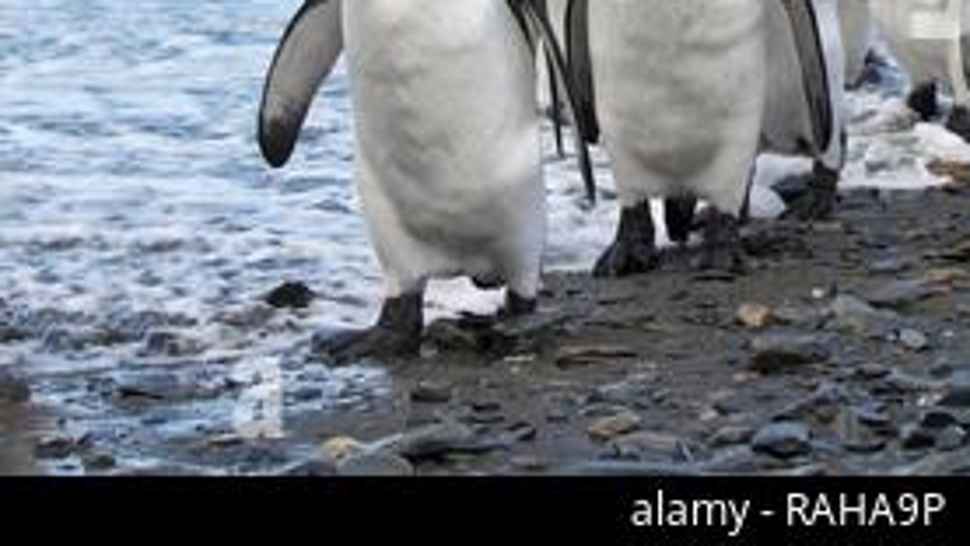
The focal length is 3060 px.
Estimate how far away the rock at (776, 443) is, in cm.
477.3
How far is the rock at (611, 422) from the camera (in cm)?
500.4
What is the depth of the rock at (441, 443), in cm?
489.1
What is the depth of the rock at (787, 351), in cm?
537.9
